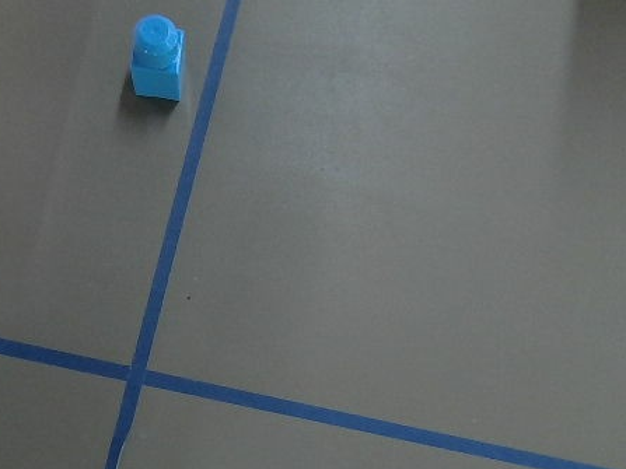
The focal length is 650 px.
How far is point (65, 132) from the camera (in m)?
0.438
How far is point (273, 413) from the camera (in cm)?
42.5
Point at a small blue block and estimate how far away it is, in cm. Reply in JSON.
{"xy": [160, 44], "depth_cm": 39.7}
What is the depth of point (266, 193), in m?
0.447
